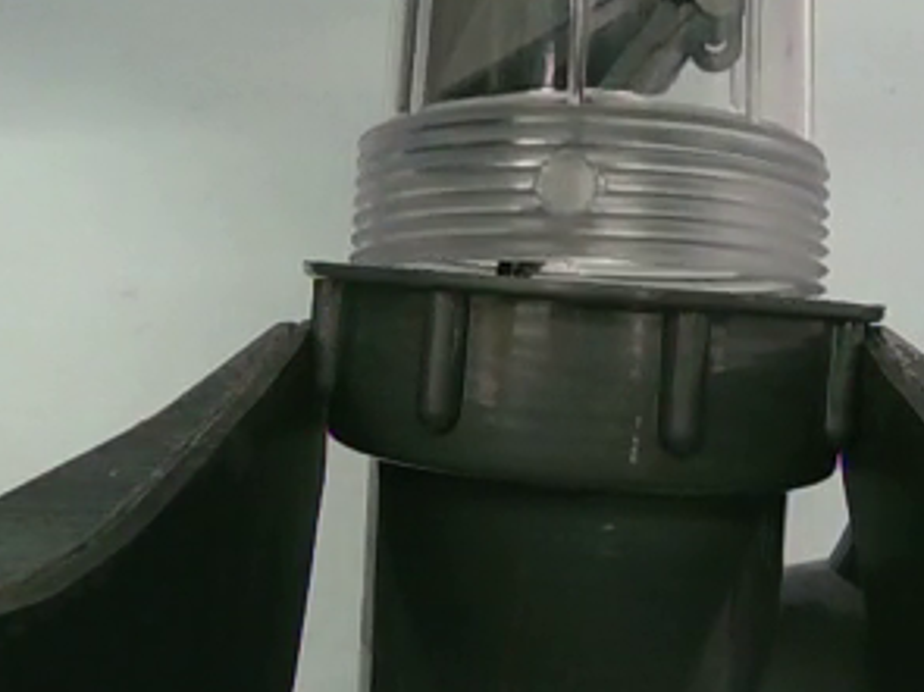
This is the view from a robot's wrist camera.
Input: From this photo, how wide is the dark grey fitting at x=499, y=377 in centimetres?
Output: 2.0
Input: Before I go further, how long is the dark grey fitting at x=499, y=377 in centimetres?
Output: 5.9
